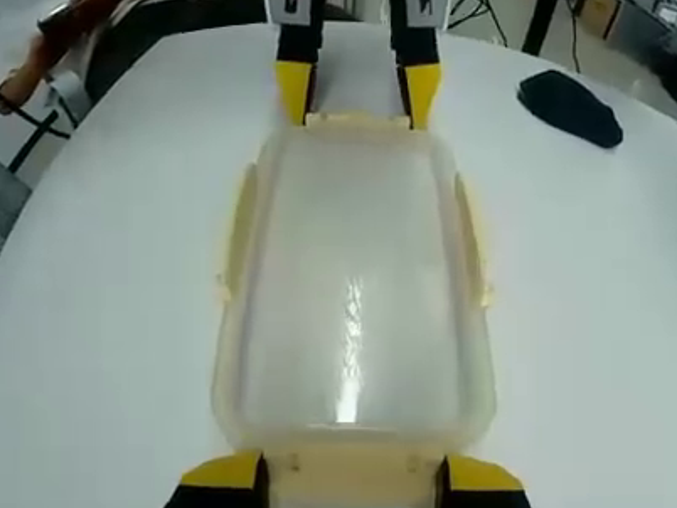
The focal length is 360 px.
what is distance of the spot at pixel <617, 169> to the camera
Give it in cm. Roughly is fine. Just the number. 22
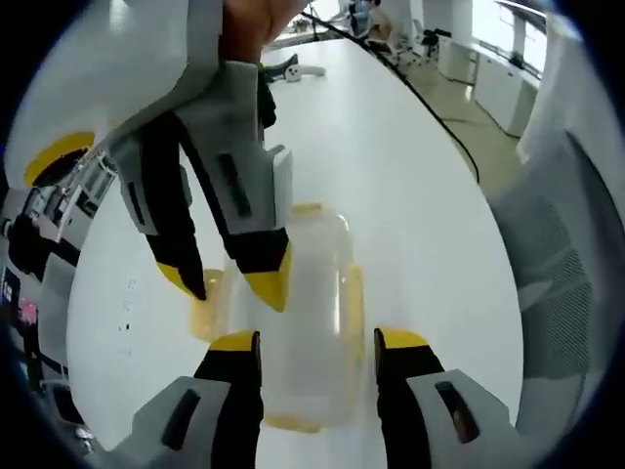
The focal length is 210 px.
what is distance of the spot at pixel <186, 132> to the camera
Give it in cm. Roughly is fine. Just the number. 6
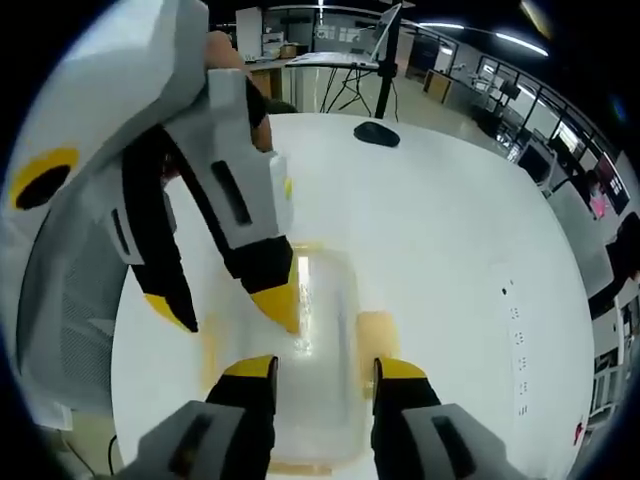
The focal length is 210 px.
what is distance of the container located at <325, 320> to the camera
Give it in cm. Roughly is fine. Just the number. 21
